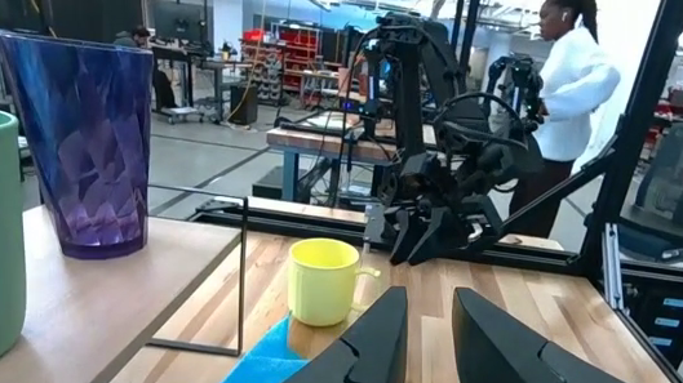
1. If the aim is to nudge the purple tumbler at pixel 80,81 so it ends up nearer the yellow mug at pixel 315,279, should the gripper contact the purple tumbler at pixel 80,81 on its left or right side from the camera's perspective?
left
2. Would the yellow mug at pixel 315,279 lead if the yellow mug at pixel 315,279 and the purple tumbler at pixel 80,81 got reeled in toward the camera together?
no
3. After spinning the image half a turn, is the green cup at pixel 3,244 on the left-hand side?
no
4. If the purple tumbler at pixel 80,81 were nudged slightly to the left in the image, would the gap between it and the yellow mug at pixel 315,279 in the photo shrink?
no
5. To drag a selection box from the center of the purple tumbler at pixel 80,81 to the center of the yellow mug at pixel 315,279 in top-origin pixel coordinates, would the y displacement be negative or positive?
positive
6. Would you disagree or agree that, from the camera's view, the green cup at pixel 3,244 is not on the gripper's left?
disagree
